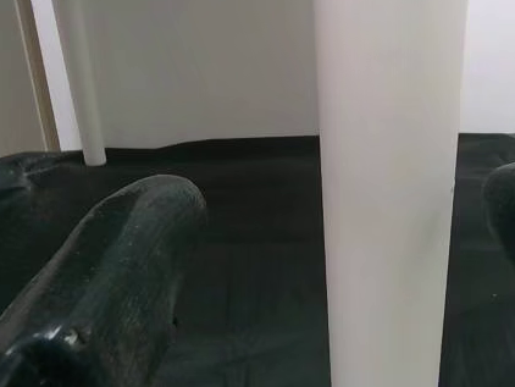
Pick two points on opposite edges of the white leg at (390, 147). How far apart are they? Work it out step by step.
Physical size ≈ 3.1 cm
Opposite edges: (322, 147), (455, 147)
Size in pixels = 455 - 322 = 133 px
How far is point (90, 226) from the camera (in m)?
0.071
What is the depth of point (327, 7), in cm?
10.6
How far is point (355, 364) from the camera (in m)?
0.132
